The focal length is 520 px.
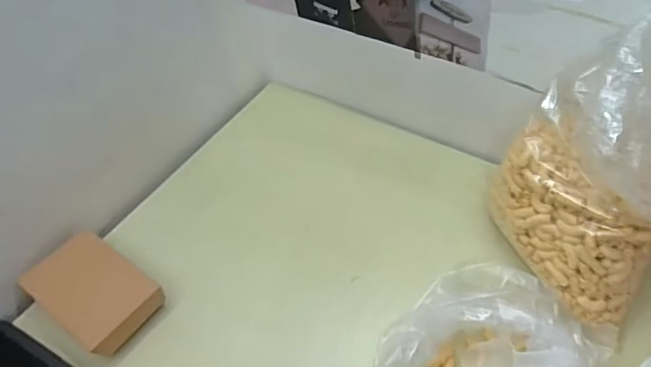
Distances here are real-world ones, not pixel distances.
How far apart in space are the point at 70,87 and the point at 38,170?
0.129 m

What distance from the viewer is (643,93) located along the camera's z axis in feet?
1.506

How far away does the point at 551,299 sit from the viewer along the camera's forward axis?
65.5 centimetres

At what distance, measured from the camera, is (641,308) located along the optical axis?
2.265 feet

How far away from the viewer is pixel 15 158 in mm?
820

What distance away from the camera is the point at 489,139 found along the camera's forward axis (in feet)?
2.724

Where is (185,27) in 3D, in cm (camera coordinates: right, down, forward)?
(-23.2, -27.0, 93.6)

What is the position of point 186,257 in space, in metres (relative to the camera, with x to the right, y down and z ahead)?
(-0.210, 0.113, 0.896)

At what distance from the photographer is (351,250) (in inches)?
33.04

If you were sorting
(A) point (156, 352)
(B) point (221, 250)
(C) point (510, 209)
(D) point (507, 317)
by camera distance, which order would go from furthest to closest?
(B) point (221, 250) → (A) point (156, 352) → (C) point (510, 209) → (D) point (507, 317)

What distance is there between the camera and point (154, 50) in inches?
36.08

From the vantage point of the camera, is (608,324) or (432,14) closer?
(608,324)

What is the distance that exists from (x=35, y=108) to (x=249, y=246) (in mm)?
358

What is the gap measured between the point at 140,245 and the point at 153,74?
0.930ft

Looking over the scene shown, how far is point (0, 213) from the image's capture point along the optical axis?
83.1cm

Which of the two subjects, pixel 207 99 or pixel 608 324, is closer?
pixel 608 324

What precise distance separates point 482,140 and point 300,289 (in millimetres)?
374

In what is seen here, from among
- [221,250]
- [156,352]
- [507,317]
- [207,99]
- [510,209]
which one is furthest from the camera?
[207,99]

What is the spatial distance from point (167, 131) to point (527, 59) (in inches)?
25.15

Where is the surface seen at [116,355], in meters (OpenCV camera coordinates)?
(-0.272, 0.228, 0.790)

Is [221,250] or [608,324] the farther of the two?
[221,250]

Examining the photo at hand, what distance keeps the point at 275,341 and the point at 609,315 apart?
0.462 metres

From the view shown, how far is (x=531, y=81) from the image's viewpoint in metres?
0.696
